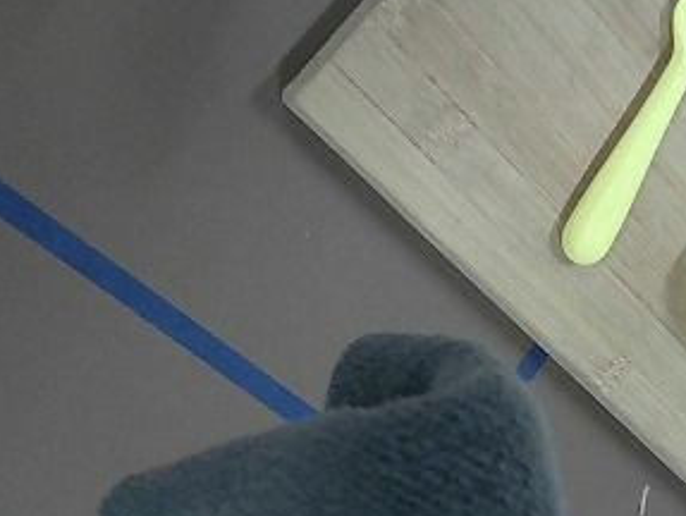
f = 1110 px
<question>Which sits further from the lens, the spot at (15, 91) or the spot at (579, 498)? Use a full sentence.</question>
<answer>Comparing how far the spot at (579, 498) and the spot at (15, 91) are from the camera, the farther is the spot at (579, 498).</answer>
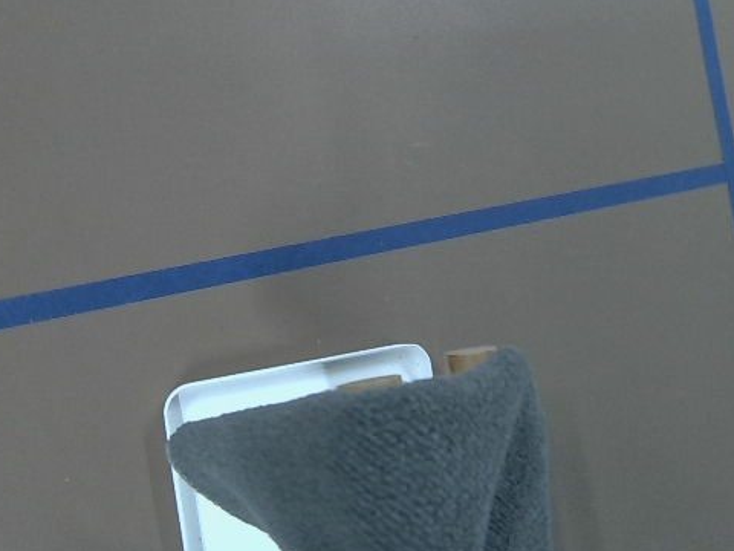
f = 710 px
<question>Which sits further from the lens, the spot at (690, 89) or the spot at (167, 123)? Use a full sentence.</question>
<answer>Comparing how far the spot at (167, 123) and the spot at (690, 89) are from the camera, the farther is the spot at (690, 89).</answer>
